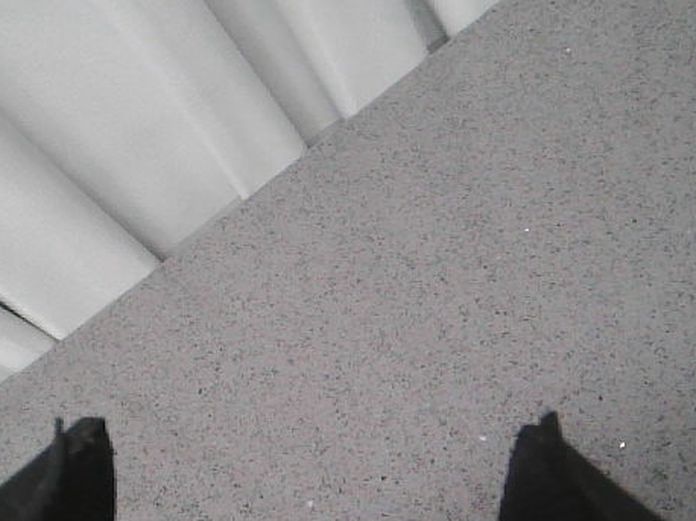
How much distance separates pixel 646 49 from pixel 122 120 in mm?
386

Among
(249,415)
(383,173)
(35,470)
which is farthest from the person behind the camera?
(383,173)

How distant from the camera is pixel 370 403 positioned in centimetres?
48.1

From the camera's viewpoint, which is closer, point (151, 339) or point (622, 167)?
point (622, 167)

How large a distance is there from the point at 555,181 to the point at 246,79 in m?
0.232

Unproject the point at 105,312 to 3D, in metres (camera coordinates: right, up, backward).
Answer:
(-0.199, -0.042, -0.607)

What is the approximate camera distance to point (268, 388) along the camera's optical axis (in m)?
0.513

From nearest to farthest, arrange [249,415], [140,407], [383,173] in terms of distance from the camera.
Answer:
[249,415] < [140,407] < [383,173]

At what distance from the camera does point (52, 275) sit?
56.4 centimetres

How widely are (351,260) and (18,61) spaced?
0.862 feet

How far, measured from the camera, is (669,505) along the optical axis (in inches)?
15.44

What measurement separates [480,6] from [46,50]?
13.80 inches

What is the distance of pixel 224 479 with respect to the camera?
1.596 ft

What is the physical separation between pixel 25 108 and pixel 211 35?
0.138 m

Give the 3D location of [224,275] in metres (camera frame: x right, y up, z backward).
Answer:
(-0.097, -0.012, -0.584)

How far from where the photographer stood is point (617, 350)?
0.445 meters

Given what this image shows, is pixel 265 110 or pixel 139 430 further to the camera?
pixel 265 110

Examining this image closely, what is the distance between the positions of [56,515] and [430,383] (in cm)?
39.9

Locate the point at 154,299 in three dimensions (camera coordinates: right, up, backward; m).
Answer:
(-0.156, -0.032, -0.596)

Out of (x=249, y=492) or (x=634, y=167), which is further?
(x=634, y=167)

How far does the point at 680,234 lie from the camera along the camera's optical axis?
0.472m

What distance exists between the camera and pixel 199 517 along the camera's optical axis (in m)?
0.477

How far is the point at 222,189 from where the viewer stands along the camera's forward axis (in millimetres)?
613
